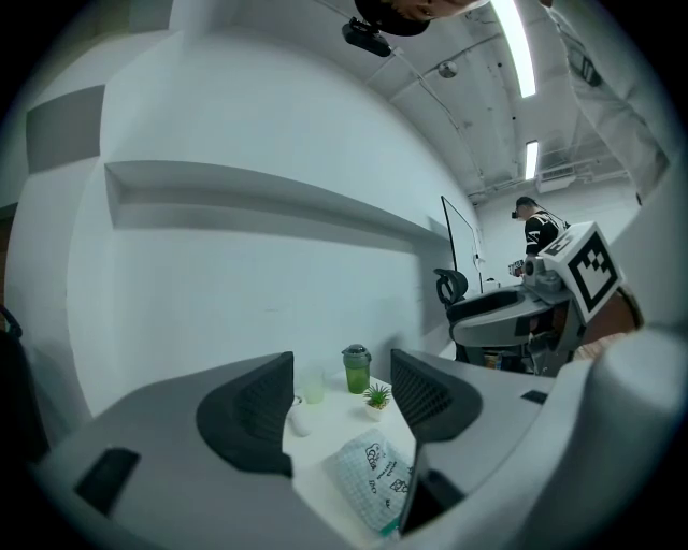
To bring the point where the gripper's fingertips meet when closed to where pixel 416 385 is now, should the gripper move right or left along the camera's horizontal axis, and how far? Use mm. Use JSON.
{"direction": "right", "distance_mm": 27}

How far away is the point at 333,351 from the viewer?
26.91 inches

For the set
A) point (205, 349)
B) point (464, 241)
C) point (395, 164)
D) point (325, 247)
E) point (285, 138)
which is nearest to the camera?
point (205, 349)

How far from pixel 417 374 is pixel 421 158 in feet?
6.450

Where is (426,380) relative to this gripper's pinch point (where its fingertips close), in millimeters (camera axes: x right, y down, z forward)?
(28, -7, -52)

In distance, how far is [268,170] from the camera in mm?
437

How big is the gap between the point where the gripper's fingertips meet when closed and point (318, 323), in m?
0.584

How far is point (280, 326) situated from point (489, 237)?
4857 millimetres

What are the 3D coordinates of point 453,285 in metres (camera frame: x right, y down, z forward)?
(0.446, 0.051, 0.579)

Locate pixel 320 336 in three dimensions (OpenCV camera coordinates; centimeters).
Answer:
(-9.2, 27.4, 65.8)

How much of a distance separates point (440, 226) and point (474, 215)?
3183 mm

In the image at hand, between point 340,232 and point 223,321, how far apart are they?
624 mm

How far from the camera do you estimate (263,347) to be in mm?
515

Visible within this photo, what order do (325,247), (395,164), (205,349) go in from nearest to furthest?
1. (205,349)
2. (325,247)
3. (395,164)

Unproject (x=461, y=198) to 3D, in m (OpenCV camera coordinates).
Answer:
(2.206, -1.382, 2.443)

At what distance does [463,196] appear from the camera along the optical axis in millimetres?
2700

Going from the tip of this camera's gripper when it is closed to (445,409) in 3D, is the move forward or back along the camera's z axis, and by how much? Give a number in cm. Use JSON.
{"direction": "back", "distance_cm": 6.6}

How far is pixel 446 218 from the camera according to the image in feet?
3.328

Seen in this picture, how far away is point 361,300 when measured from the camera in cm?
82.1

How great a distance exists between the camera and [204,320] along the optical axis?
1.355ft

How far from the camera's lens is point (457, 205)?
6.603 ft

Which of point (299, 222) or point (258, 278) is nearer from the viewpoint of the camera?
point (258, 278)

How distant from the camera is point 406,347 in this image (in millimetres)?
1028

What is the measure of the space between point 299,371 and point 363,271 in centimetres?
56.6

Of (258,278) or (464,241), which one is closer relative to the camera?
(258,278)

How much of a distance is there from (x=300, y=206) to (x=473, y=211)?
175.72 inches
